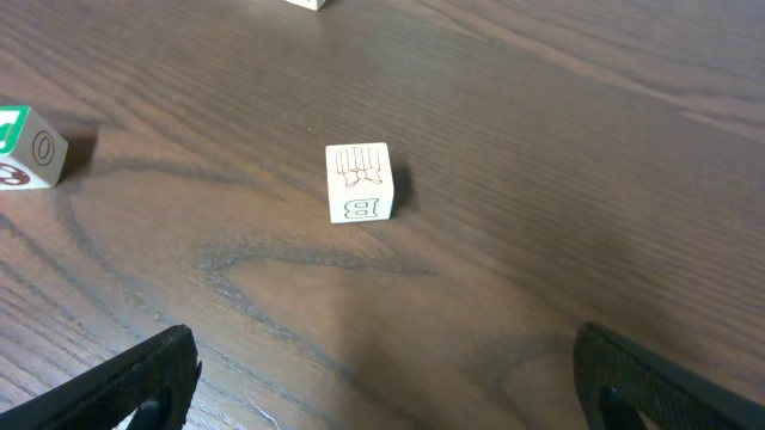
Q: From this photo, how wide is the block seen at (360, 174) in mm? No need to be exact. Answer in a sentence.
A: I'd say 31 mm.
